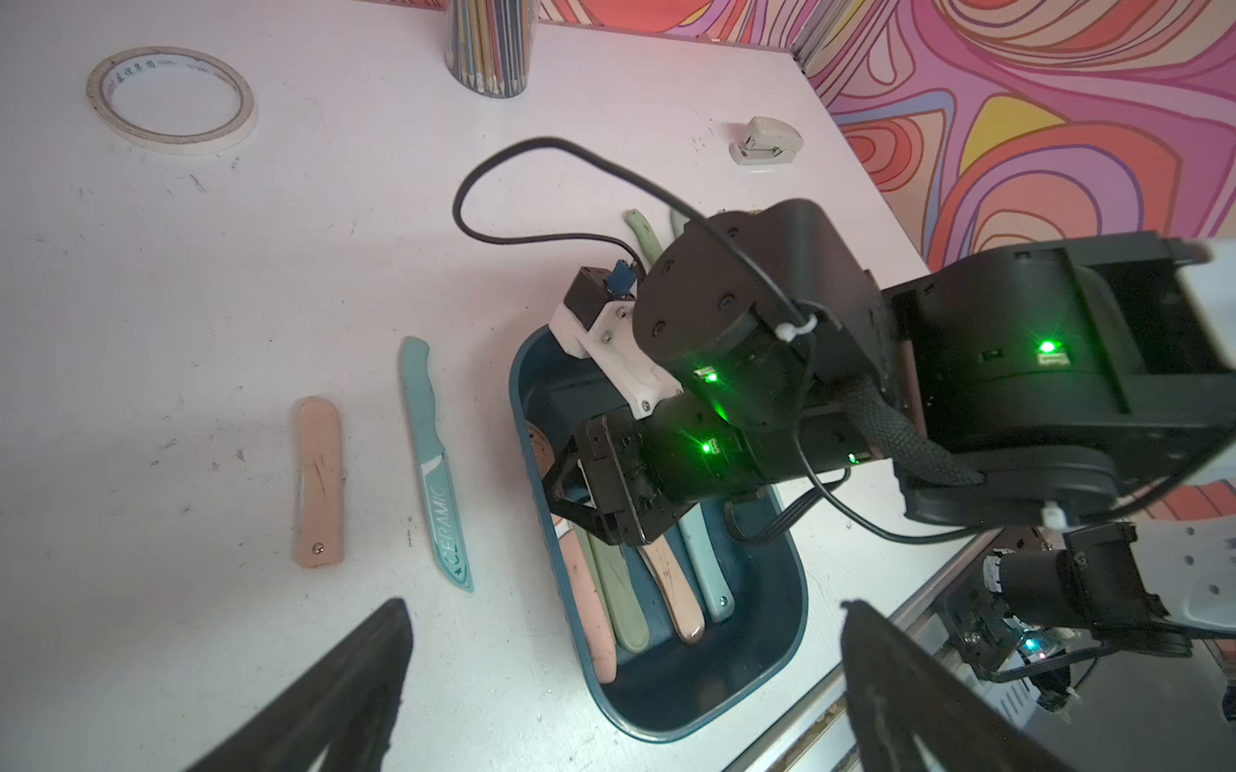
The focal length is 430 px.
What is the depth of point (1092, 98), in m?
0.50
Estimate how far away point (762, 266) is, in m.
0.13
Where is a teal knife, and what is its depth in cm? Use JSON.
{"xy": [414, 355], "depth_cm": 31.3}
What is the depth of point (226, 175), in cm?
31.8
